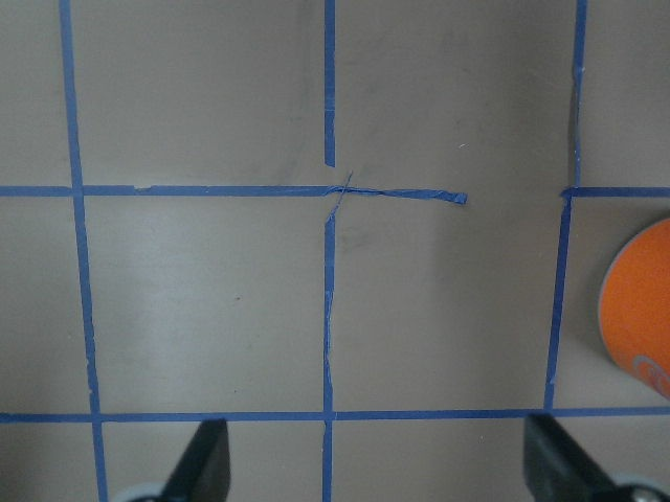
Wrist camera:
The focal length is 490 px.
The surface at <605, 132> lies at roughly 47.1 cm from the camera.
Looking through the camera, the surface at <610, 369> is about 51.4 cm away.
Looking at the surface at <275, 474> and the surface at <384, 65>, the one further back is the surface at <275, 474>.
From the viewpoint of this photo, the surface at <248, 143> is 46.3 cm away.
In the real scene, the surface at <610, 369> and the surface at <248, 143> are separated by 44.1 cm, point to point.
As far as I can tell, the surface at <469, 256> is 48.8 cm from the camera.
Measured in 3D, the distance from the surface at <454, 365> to the surface at <275, 474> is 22.5 cm.
